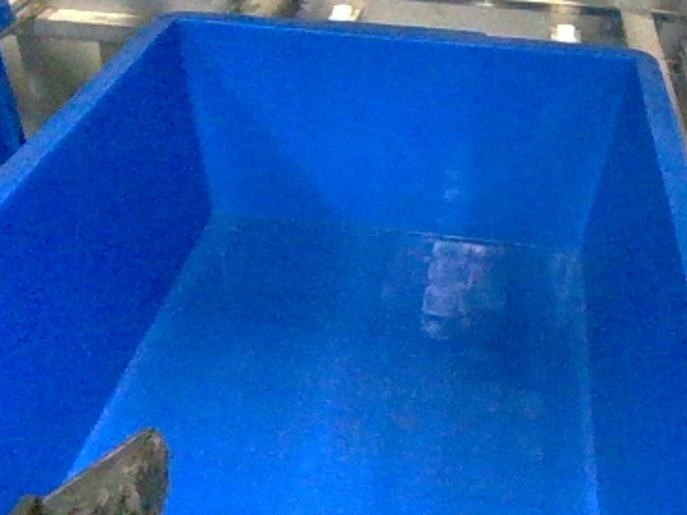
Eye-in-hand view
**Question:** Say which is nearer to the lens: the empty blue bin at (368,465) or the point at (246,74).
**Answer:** I'd say the empty blue bin at (368,465).

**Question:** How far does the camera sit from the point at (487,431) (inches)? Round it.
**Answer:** About 19 inches.

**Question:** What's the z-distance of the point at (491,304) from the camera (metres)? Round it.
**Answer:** 0.57 metres from the camera.

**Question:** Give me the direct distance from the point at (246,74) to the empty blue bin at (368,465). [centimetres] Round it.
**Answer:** About 32 centimetres, straight-line.

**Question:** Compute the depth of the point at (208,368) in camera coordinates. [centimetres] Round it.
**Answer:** 52 centimetres or so.

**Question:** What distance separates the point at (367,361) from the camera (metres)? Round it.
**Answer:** 0.53 metres.

